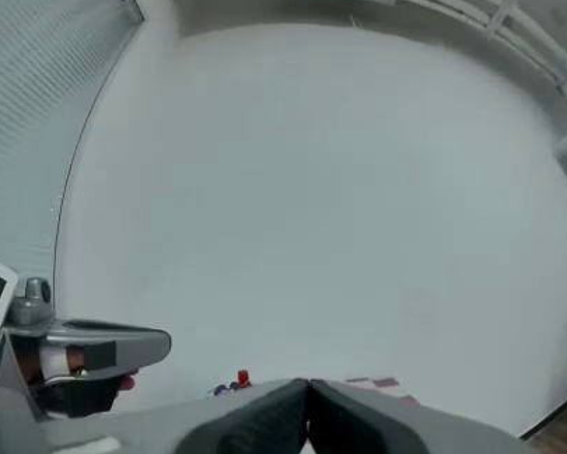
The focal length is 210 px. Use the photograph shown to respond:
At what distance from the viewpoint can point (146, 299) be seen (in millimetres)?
691

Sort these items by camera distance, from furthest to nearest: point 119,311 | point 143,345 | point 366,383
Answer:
1. point 119,311
2. point 366,383
3. point 143,345

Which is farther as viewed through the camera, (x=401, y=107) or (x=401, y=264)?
(x=401, y=107)

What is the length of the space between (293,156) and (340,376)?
0.818 metres

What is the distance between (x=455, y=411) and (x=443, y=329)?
15.75 inches

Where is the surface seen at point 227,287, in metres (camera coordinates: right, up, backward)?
(-0.193, -0.200, -0.690)

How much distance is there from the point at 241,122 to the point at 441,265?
3.217ft

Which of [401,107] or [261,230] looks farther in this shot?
[401,107]

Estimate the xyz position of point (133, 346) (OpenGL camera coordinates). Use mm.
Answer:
(-120, -85, -131)

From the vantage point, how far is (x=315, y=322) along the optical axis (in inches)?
25.28

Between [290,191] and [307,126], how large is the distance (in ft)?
0.979

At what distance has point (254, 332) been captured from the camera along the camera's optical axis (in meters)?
0.643

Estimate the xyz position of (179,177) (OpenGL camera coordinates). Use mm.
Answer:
(-402, 204, -816)

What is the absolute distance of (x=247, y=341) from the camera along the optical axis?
0.636 metres

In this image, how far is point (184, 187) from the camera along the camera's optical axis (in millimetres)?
804

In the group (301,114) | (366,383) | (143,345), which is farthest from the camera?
(301,114)

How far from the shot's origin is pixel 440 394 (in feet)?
1.727

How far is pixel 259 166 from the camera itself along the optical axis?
81.0cm

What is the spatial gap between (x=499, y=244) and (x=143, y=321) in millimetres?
1541

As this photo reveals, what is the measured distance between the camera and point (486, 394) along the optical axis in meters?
0.498

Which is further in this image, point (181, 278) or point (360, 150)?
point (360, 150)

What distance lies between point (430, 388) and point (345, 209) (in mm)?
779

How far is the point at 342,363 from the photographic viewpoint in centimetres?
59.4
